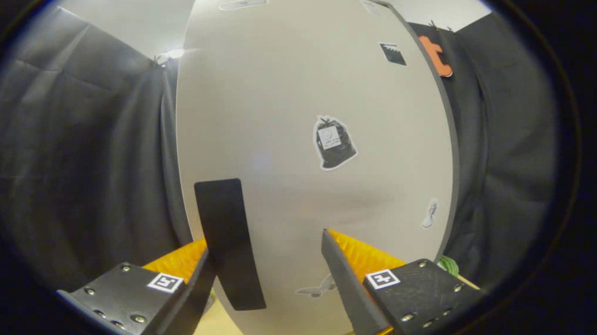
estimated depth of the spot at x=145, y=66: 24.4 in
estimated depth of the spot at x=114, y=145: 18.8 in
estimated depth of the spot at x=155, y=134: 28.0 in
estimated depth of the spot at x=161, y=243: 24.5 in
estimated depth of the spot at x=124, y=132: 20.9 in
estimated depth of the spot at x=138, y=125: 23.9 in
